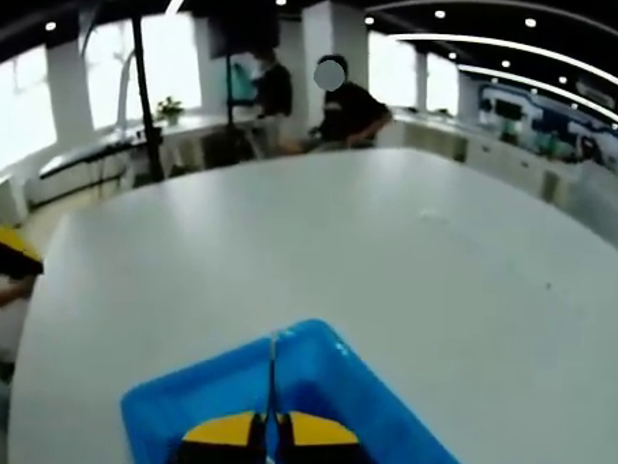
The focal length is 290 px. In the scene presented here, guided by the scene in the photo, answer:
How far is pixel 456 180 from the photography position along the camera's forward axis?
0.697 m

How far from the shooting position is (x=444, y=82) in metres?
5.139

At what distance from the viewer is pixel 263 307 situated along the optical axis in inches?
9.84

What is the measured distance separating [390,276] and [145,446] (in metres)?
0.273

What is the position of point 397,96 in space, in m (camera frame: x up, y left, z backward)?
(2.500, -1.669, -4.712)

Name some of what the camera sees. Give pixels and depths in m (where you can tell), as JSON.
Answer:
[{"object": "container", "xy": [400, 457], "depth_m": 0.108}, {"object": "tweezers", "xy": [272, 392]}]

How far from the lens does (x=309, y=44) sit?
130.67 inches

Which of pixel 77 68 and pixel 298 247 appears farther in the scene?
pixel 77 68

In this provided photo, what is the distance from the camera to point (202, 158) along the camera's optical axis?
2543mm

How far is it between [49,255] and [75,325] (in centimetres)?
21.9

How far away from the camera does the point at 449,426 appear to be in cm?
14.7

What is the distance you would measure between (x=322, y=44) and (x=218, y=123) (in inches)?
87.38

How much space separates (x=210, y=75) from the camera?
3.422m

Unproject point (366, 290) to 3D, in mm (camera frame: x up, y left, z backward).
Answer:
(-56, -58, -279)

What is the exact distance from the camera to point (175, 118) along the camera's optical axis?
2599mm

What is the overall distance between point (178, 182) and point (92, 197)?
10.768 ft

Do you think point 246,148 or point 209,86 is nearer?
point 246,148

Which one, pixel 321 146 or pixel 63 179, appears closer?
pixel 321 146
